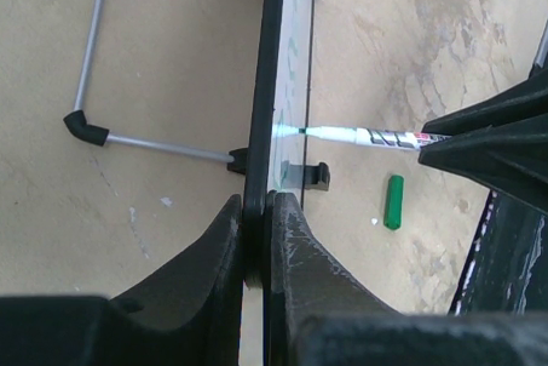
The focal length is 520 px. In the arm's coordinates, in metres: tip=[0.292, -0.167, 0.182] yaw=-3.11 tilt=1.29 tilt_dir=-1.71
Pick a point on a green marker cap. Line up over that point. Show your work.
Green marker cap: at (392, 201)
Spot straight below the gripper: (115, 271)
Offset right in the image ≈ 0.203 m
Offset up in the image ≈ 0.068 m
Image right, in the arm's axes = (cos(yaw), sin(yaw)) = (cos(-3.11), sin(-3.11)) = (-1.000, -0.032)
Image up, in the arm's axes = (-sin(yaw), cos(yaw)) = (0.032, -1.000)
Move = offset right × image right + offset up × image up = 0.203 × (-1.000, -0.032) + 0.068 × (0.032, -1.000) = (-0.201, -0.074) m
Target = tip + move = (0.292, -0.167) + (-0.201, -0.074) = (0.091, -0.241) m
Length of the move = √((-0.201)² + (-0.074)²) = 0.214 m
Lined up before the move (within 0.02 m)? 0.214 ≥ 0.02, so no
